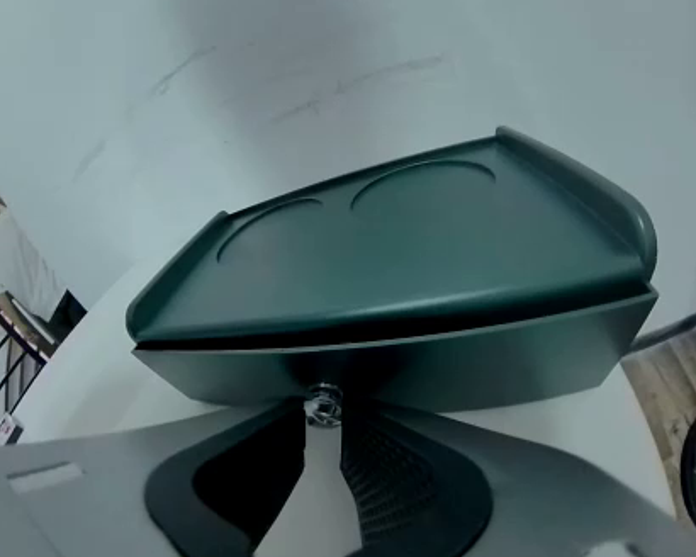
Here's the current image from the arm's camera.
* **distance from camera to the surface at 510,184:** 0.126 meters.
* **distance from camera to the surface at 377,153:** 0.371 meters.
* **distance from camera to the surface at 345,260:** 0.123 meters.
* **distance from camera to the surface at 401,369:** 0.109 meters.
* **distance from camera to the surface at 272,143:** 0.371 meters.
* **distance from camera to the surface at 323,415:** 0.105 meters.
